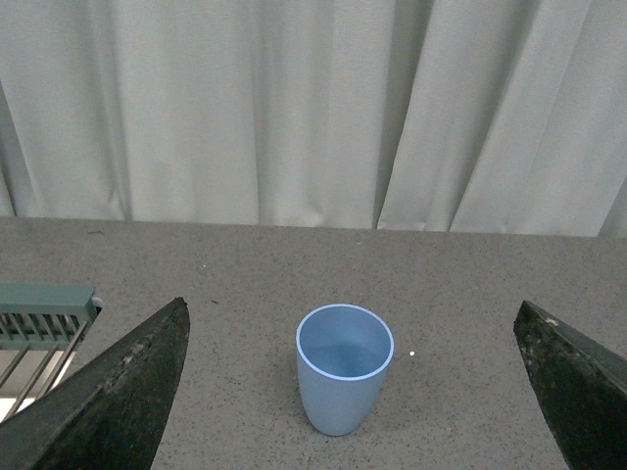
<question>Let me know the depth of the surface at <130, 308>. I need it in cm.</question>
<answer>48.1 centimetres.</answer>
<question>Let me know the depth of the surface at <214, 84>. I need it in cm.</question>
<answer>52.8 centimetres.</answer>
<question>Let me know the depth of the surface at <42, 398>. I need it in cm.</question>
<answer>6.6 centimetres.</answer>
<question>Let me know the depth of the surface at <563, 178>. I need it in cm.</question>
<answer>62.7 centimetres.</answer>
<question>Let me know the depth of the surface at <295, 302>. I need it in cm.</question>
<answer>50.8 centimetres.</answer>
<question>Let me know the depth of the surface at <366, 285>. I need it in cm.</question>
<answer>54.3 centimetres.</answer>
